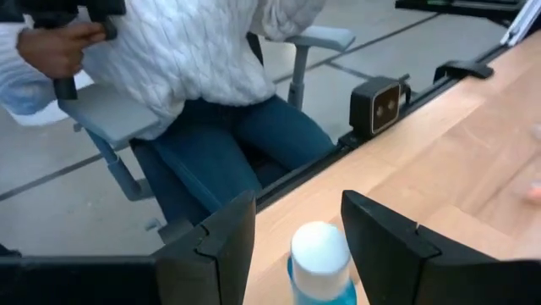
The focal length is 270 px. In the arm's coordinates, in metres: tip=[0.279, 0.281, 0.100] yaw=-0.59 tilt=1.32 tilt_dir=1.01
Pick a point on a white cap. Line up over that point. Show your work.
White cap: pixel (320, 257)
Spot straight below the gripper: below the picture
Error right in the picture ≈ 0.006 m
Error up in the picture ≈ -0.019 m, after correcting for the viewing angle (in raw pixels, the point is above the landing spot)
Picture right, in the arm's axes = (cos(yaw), sin(yaw)) = (cos(-0.59), sin(-0.59)) = (0.831, -0.556)
Picture up, in the arm's axes = (-sin(yaw), cos(yaw)) = (0.556, 0.831)
Move = error right × picture right + error up × picture up = 0.006 × (0.831, -0.556) + (-0.019) × (0.556, 0.831) = (-0.006, -0.019) m
Target = tip + move = (0.279, 0.281) + (-0.006, -0.019) = (0.273, 0.262) m
Length of the move = √((-0.006)² + (-0.019)²) = 0.01992 m
Lined up to begin with (within 0.02 m)? 0.01992 < 0.02, so yes
